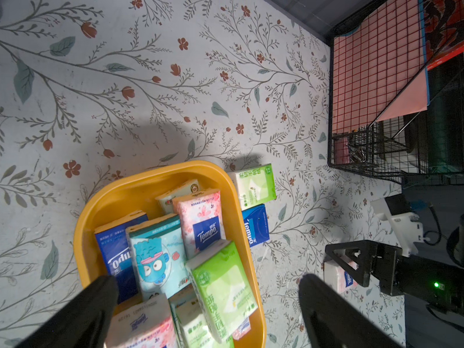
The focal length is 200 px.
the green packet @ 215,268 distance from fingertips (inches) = 4
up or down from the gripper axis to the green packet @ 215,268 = down
